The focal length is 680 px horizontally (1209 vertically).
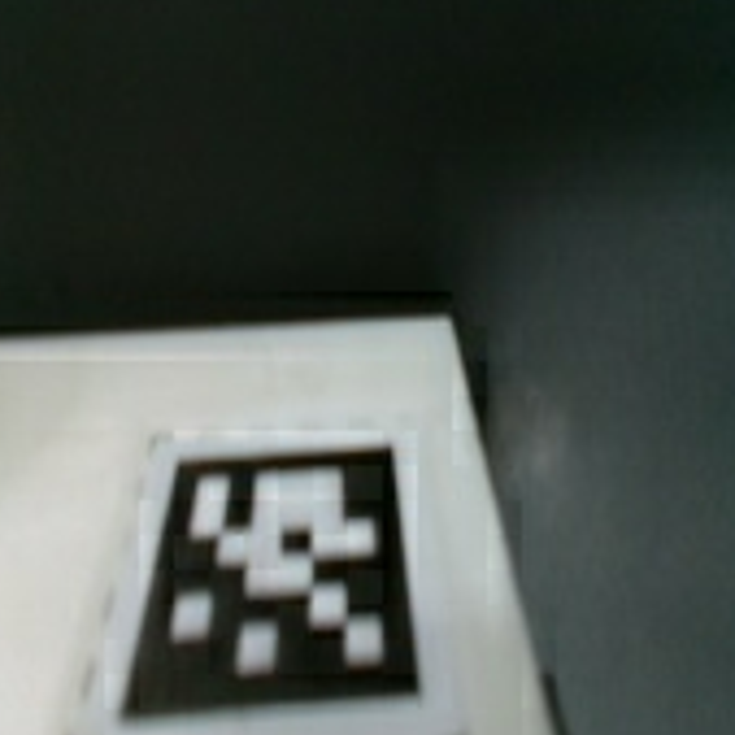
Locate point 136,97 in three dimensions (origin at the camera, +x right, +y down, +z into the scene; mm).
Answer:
(-29, -19, 87)

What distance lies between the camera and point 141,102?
0.087 meters

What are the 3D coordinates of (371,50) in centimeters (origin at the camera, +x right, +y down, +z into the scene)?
(0.1, -2.3, 8.7)

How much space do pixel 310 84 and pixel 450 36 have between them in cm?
1.8

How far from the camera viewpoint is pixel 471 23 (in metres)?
0.087

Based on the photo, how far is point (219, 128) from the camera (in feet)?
0.291

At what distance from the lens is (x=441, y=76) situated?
0.088m

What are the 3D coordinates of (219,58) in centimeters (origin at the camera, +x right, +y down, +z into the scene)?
(-1.9, -2.2, 8.6)

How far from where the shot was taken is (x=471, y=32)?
0.286 ft

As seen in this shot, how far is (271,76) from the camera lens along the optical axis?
0.287ft

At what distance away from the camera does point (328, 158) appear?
0.297 ft

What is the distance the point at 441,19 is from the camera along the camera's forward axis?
87 mm

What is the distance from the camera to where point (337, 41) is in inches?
3.41
